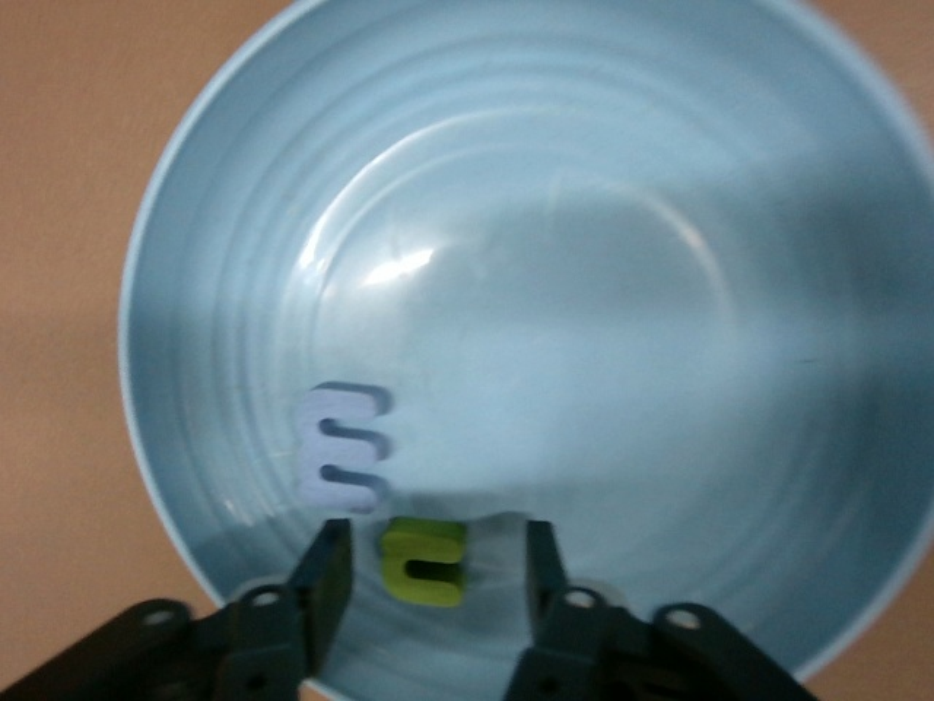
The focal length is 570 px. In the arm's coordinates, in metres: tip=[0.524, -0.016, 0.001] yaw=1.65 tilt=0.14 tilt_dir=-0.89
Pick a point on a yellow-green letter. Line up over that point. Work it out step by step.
Yellow-green letter: at (425, 560)
Where the gripper would land: (436, 570)
Error right in the image ≈ -0.003 m
Error up in the image ≈ 0.001 m
Image right, in the arm's axes = (cos(yaw), sin(yaw)) = (cos(1.65), sin(1.65)) = (-0.079, 0.997)
Image up, in the arm's axes = (-sin(yaw), cos(yaw)) = (-0.997, -0.079)
Move = error right · image right + error up · image up = -0.003 · (-0.079, 0.997) + 0.001 · (-0.997, -0.079) = (-0.001, -0.003) m
Goal = tip + move = (0.524, -0.016) + (-0.001, -0.003) = (0.523, -0.019) m
Length of the move = √((-0.001)² + (-0.003)²) = 0.003 m
Already lined up (within 0.02 m)? 0.003 < 0.02, so yes
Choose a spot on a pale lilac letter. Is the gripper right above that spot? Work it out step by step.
Pale lilac letter: at (345, 447)
Where the gripper would land: (436, 570)
Error right in the image ≈ -0.024 m
Error up in the image ≈ 0.037 m
Image right, in the arm's axes = (cos(yaw), sin(yaw)) = (cos(1.65), sin(1.65)) = (-0.079, 0.997)
Image up, in the arm's axes = (-sin(yaw), cos(yaw)) = (-0.997, -0.079)
Move = error right · image right + error up · image up = -0.024 · (-0.079, 0.997) + 0.037 · (-0.997, -0.079) = (-0.035, -0.027) m
Goal = tip + move = (0.524, -0.016) + (-0.035, -0.027) = (0.489, -0.043) m
Length of the move = √((-0.035)² + (-0.027)²) = 0.044 m
Lined up (within 0.02 m)? 0.044 ≥ 0.02, so no
